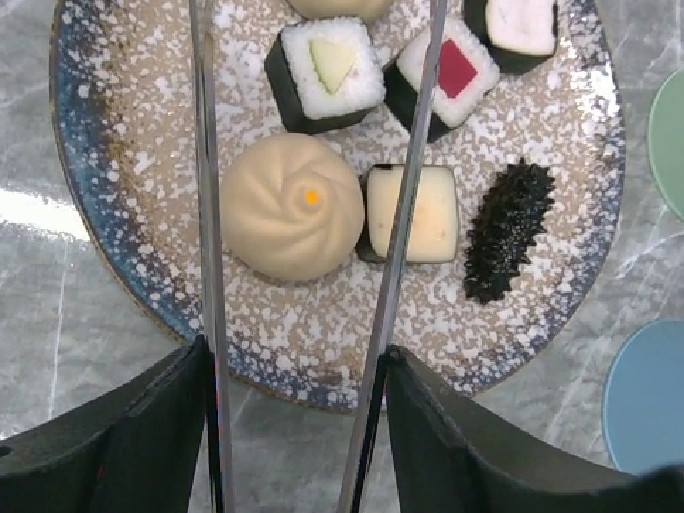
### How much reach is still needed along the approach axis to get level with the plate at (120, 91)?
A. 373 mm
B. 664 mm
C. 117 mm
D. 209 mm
C. 117 mm

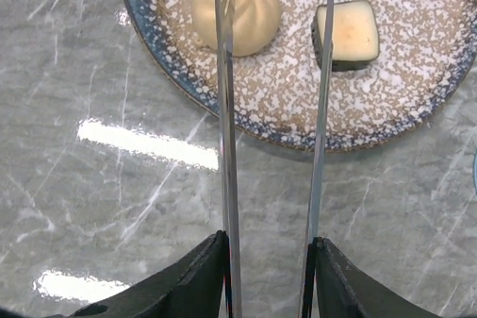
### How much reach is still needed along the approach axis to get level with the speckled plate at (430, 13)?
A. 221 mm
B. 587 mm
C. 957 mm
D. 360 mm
A. 221 mm

